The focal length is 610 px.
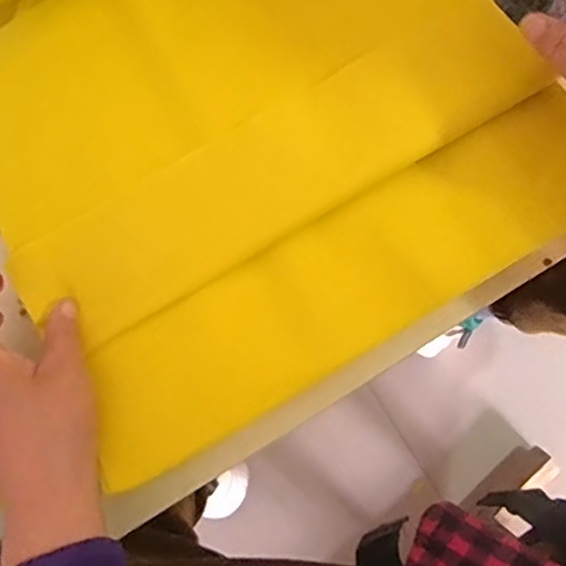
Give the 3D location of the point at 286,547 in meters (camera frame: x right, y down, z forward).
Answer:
(0.005, 0.306, 0.754)

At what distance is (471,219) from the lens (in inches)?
14.54

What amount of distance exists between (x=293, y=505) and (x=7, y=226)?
51.6 centimetres

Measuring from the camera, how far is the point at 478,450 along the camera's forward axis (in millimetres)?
780

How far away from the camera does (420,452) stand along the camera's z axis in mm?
780

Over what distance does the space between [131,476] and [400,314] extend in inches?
6.87

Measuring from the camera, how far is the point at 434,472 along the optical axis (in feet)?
2.526

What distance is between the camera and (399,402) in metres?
0.785

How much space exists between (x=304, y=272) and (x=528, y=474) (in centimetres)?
52.9

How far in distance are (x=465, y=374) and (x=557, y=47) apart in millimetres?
538

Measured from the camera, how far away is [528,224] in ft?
1.208

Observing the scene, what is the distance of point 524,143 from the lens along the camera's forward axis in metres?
0.369

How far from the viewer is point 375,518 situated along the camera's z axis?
0.770 meters

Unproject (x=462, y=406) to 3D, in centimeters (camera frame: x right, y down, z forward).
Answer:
(22.5, 15.1, 79.3)

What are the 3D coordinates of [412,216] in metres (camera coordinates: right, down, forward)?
(0.078, -0.042, 0.369)

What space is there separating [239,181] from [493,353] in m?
0.535

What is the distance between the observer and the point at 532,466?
754 mm

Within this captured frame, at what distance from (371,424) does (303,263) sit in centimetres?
48.0
